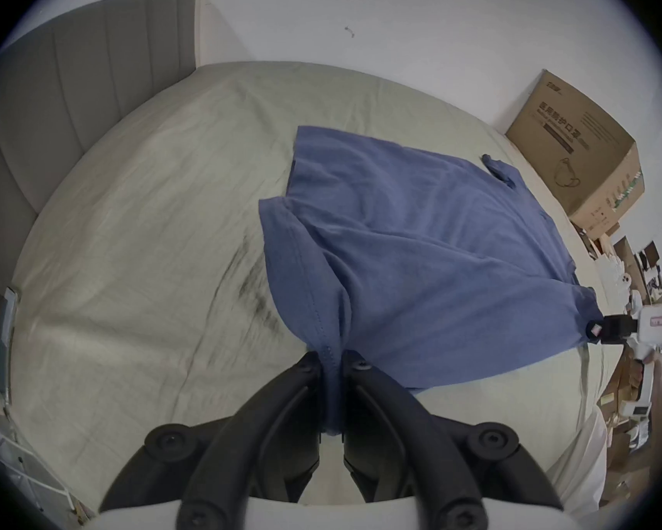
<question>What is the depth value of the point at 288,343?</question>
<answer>5.9 inches.</answer>
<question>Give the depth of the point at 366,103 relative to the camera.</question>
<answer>16.3 inches.</answer>
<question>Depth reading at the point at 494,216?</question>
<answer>10.7 inches.</answer>
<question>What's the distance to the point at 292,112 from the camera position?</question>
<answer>12.6 inches.</answer>
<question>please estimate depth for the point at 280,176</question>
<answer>9.1 inches.</answer>
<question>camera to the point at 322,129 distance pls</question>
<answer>11.3 inches.</answer>
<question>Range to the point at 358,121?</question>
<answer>13.6 inches.</answer>
